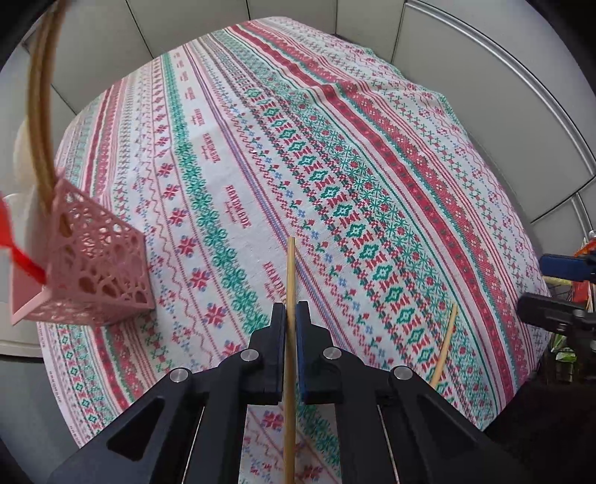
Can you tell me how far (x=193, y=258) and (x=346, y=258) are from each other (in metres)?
0.112

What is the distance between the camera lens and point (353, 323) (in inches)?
5.69

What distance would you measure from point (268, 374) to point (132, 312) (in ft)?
0.417

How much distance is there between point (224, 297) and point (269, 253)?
4.4 cm

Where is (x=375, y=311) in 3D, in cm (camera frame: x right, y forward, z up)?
(5.8, 14.6, -4.1)

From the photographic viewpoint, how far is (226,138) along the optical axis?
192mm

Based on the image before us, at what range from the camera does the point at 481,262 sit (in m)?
0.150

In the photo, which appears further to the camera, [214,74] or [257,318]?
[214,74]

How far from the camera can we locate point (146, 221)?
0.173m

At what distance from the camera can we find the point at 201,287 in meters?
0.155

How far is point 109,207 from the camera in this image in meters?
0.180

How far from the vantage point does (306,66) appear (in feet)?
0.763

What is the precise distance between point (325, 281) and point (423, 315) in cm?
7.8

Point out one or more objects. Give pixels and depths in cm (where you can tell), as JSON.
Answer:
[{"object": "patterned tablecloth", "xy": [335, 178], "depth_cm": 17.3}, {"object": "wooden chopstick", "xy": [289, 282], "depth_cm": 14.9}, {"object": "red handle", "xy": [22, 256]}, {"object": "pink lattice holder", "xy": [93, 268]}]

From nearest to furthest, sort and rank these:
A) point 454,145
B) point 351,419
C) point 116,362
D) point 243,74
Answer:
1. point 351,419
2. point 116,362
3. point 454,145
4. point 243,74

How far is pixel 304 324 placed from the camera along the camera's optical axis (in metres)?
0.100

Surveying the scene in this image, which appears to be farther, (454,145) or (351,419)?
(454,145)

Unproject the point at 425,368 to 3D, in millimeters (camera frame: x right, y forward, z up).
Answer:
(99, 131, -86)
